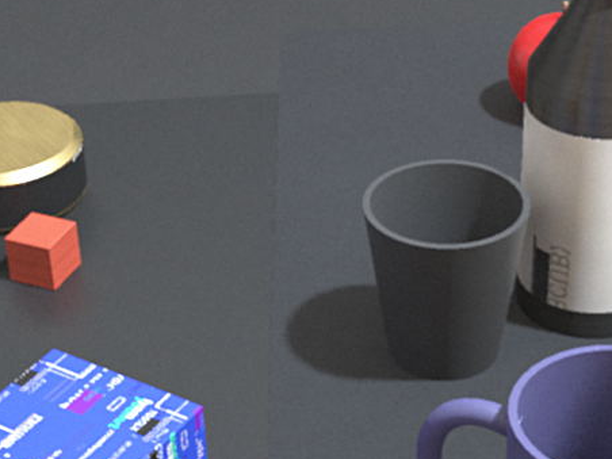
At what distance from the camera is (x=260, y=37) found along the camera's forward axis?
2.515 m

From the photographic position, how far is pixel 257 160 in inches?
35.89

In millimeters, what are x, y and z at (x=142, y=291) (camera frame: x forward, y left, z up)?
(810, 79, -30)

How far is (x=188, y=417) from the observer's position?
0.609m

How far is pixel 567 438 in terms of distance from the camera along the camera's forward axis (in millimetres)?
629

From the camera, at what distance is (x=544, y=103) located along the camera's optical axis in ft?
2.349

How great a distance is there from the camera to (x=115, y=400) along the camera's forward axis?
24.36 inches

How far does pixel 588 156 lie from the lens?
28.13 inches

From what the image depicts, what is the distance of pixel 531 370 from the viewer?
601 millimetres

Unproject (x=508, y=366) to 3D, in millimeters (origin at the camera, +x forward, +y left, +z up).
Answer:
(751, -91, -62)

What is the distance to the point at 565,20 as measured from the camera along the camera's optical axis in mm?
711
